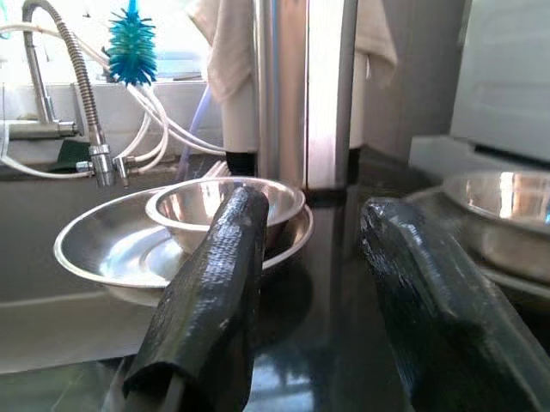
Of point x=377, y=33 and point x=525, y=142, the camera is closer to point x=525, y=142.
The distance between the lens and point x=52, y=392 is one hundred sixty-five millimetres.
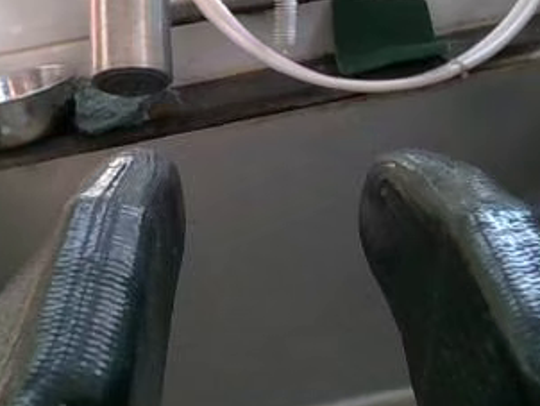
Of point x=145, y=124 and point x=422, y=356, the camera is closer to point x=422, y=356.
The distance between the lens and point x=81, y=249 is sixty-eight millimetres.
